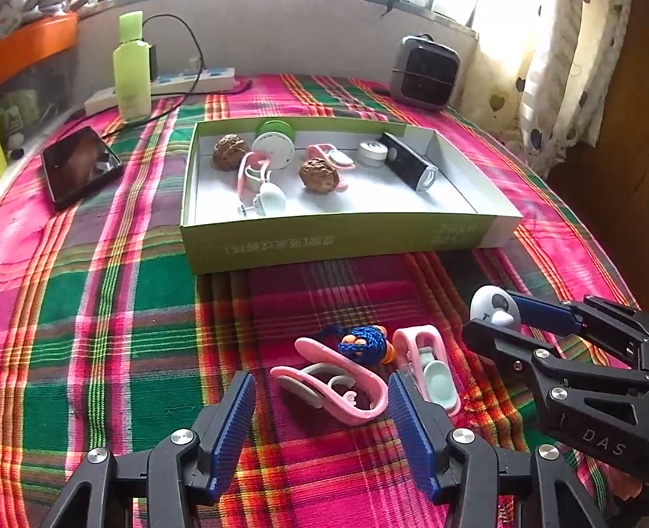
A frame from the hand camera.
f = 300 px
Between the point at 461,247 and the pink clip located at 336,389, the distance is 14.9 centimetres.
The blue knot charm located at 363,342 and the point at 440,137 sit about 25.4 centimetres from each other.
The distance from the point at 73,297 to the point at 569,180 is 126.7 centimetres.
The z-distance from the camera to the pink clip located at 336,389 is 12.5 centimetres.
From the camera's viewpoint, the farther of the blue knot charm located at 363,342 and the point at 440,137 is the point at 440,137.
Along the camera's viewing axis, the point at 354,113 is 37.2 centimetres out.
As far as I can tell, the point at 461,247 is 21.4 centimetres from the camera.
